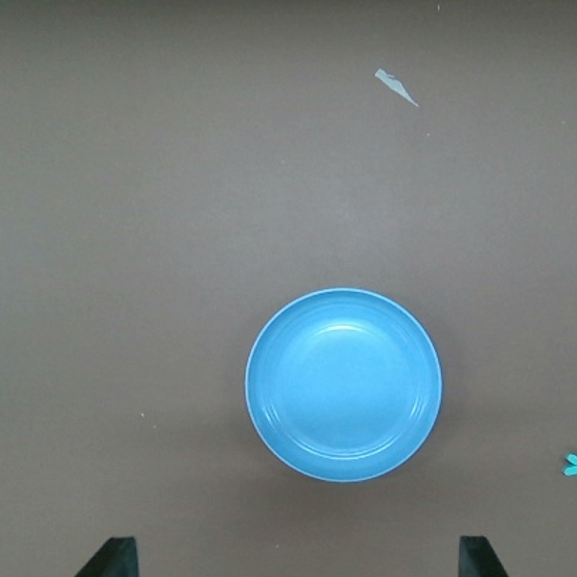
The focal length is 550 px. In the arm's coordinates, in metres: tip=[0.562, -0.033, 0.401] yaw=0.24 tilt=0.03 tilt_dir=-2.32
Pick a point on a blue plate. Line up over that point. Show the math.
Blue plate: pixel (344, 375)
Where the gripper would land: (335, 361)
Gap right in the picture ≈ 0.009 m
Gap up in the picture ≈ -0.015 m
Picture right, in the arm's axes = (cos(yaw), sin(yaw)) = (cos(0.24), sin(0.24)) = (0.971, 0.238)
Picture up, in the arm's axes = (-sin(yaw), cos(yaw)) = (-0.238, 0.971)
Move = gap right × picture right + gap up × picture up = 0.009 × (0.971, 0.238) + (-0.015) × (-0.238, 0.971) = (0.012, -0.012) m
Goal = tip + move = (0.562, -0.033) + (0.012, -0.012) = (0.574, -0.045) m
Distance to move = √(0.012² + (-0.012)²) = 0.017 m
Lined up already (within 0.02 m)? 0.017 < 0.02, so yes
